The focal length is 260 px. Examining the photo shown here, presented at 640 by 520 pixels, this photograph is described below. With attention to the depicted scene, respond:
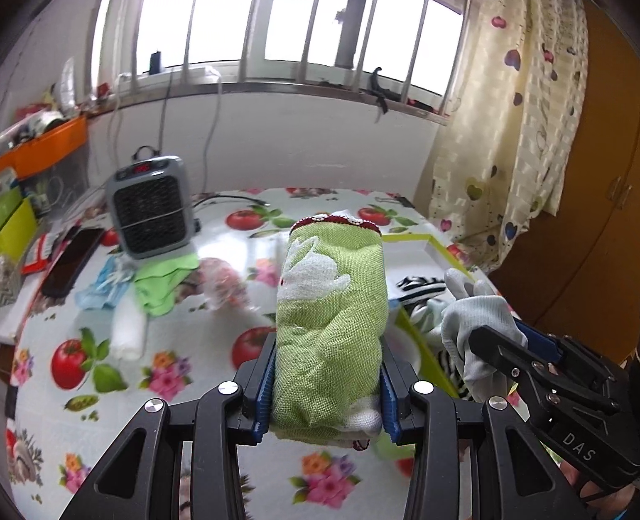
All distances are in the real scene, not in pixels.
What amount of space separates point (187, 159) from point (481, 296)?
25.57 inches

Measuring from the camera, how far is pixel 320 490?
142 mm

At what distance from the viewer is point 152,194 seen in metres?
0.262

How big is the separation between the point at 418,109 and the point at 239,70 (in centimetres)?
46.9

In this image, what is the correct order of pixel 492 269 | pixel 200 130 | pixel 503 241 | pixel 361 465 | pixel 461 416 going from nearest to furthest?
1. pixel 461 416
2. pixel 361 465
3. pixel 200 130
4. pixel 503 241
5. pixel 492 269

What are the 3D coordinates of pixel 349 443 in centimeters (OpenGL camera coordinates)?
(1.1, -7.0, -7.9)

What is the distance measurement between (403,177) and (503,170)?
1.071 feet

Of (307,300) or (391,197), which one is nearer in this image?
(307,300)

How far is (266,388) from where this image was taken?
0.080 metres

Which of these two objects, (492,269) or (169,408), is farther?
(492,269)

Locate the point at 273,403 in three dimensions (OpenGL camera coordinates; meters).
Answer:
(-0.017, -0.051, -0.080)

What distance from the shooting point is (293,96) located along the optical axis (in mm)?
510

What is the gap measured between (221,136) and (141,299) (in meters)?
0.456

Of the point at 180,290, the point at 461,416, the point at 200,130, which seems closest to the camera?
the point at 461,416

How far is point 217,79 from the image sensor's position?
17.74 inches

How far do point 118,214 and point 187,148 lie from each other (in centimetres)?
35.6

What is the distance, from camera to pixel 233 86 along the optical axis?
460 millimetres

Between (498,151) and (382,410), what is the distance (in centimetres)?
75.1

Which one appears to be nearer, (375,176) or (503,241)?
(503,241)

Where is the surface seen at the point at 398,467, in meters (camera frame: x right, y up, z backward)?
(0.069, -0.180, -0.161)

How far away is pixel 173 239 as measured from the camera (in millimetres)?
309

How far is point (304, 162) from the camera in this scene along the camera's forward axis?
2.054 ft

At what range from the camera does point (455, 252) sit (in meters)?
0.430
